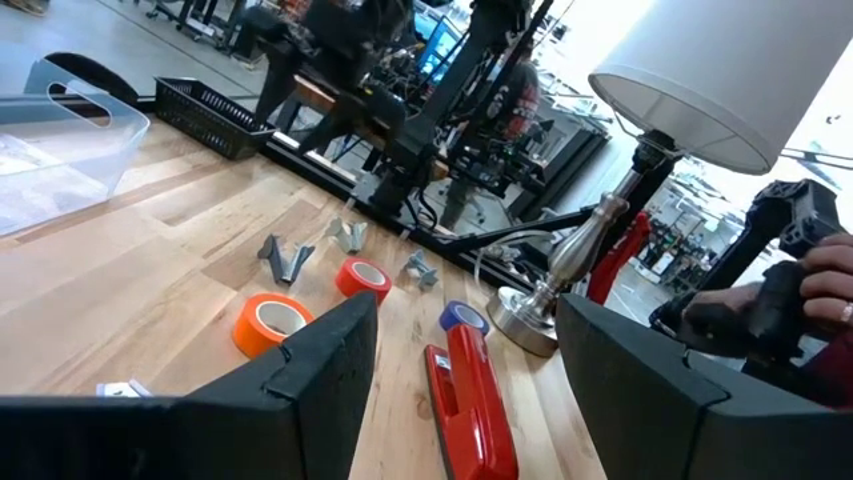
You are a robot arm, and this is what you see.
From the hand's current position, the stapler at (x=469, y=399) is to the right.
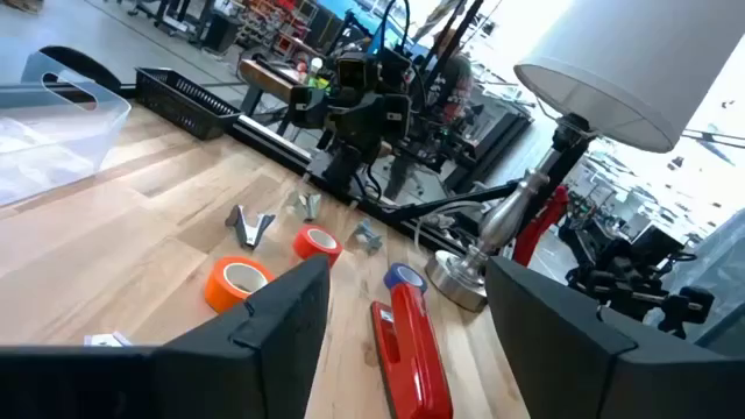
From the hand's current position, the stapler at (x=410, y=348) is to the right.
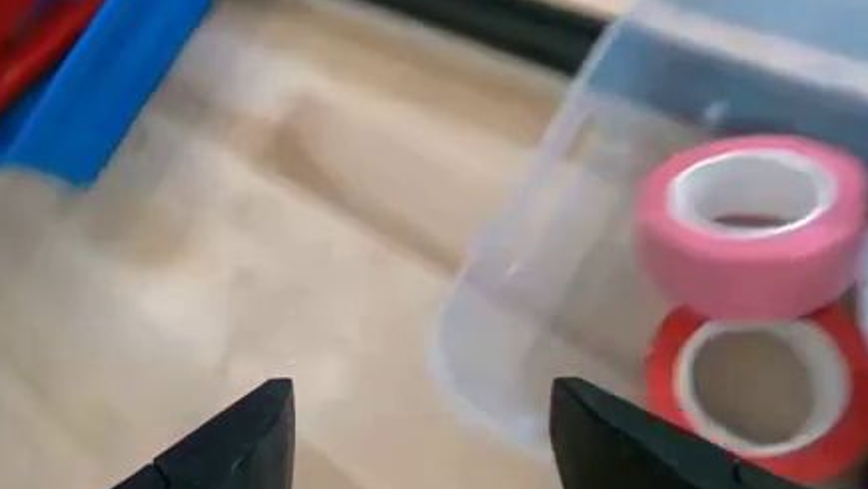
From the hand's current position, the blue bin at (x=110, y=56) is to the left.
